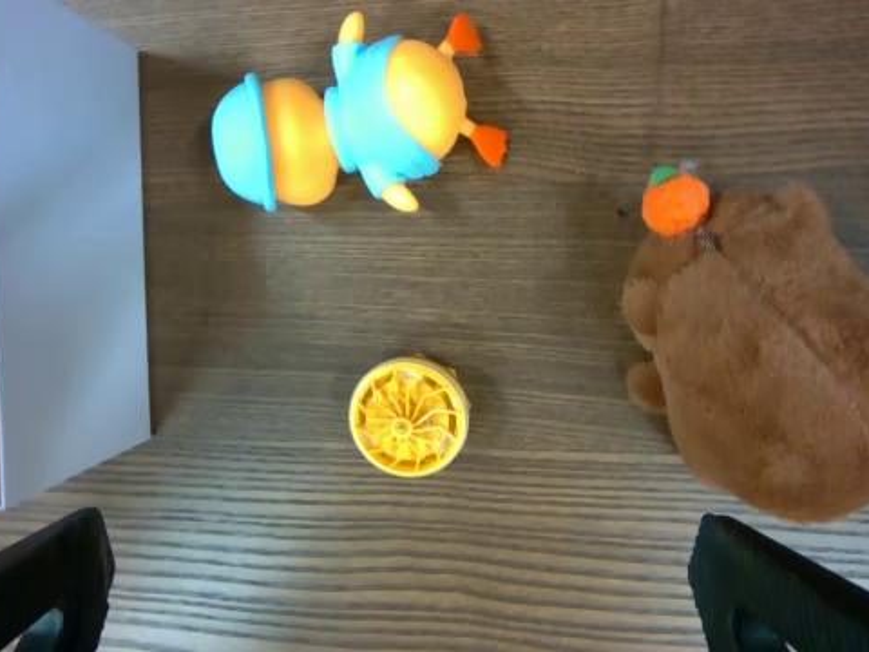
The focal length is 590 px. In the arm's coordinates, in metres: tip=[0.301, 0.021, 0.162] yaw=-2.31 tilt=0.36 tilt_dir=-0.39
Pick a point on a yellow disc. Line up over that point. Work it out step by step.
Yellow disc: pixel (408, 401)
Spot straight below the gripper: (455, 373)
Gap right in the image ~ -0.019 m
Gap up in the image ~ -0.012 m
Image right, in the arm's axes = (cos(yaw), sin(yaw)) = (cos(-2.31), sin(-2.31)) = (-0.674, -0.739)
Image up, in the arm's axes = (-sin(yaw), cos(yaw)) = (0.739, -0.674)
Move = gap right * image right + gap up * image up = -0.019 * (-0.674, -0.739) + (-0.012) * (0.739, -0.674) = (0.004, 0.022) m
New position = tip + move = (0.301, 0.021) + (0.004, 0.022) = (0.305, 0.043) m
Distance to move = sqrt(0.004**2 + 0.022**2) = 0.022 m
Lined up before moving (within 0.02 m)? 0.022 >= 0.02, so no
